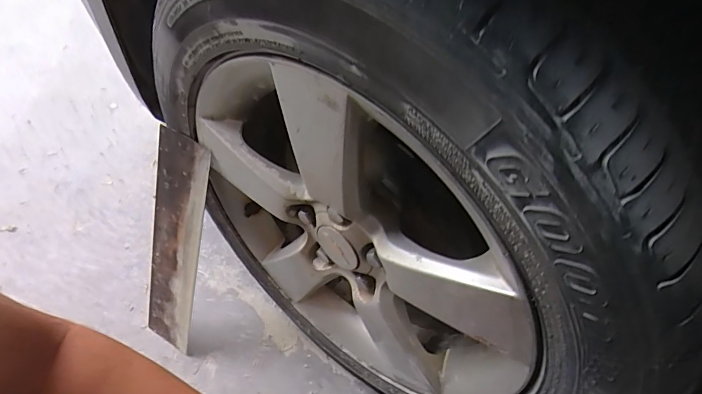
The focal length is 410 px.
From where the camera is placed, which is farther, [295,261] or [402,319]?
[295,261]

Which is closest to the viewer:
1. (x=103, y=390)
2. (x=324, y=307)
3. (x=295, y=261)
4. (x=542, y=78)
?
(x=542, y=78)

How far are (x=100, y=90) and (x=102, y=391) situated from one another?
966 millimetres

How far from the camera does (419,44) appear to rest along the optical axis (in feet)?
0.732

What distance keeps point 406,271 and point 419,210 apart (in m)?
0.069

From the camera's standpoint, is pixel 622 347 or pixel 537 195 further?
pixel 622 347

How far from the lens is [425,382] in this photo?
1.625 feet

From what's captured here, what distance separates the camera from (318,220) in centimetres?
46.2

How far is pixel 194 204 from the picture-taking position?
0.549m

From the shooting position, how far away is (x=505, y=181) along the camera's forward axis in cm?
22.9

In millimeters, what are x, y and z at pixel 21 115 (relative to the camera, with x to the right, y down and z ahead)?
(-805, -198, 1004)

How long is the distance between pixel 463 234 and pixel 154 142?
82.3 centimetres

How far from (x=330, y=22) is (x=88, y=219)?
78.5 cm

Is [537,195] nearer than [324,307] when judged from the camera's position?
Yes

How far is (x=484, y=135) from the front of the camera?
0.222 m

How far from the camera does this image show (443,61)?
220mm

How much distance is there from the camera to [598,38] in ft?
0.669

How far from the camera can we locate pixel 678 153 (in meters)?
0.216

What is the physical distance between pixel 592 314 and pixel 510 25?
6.78 inches

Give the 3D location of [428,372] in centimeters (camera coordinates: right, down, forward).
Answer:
(9.1, 20.6, 48.1)

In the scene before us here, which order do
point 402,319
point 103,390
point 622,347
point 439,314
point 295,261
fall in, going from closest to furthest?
1. point 622,347
2. point 103,390
3. point 439,314
4. point 402,319
5. point 295,261

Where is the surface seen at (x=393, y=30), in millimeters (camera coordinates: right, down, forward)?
(24, -93, 230)

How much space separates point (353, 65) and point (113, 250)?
717 mm
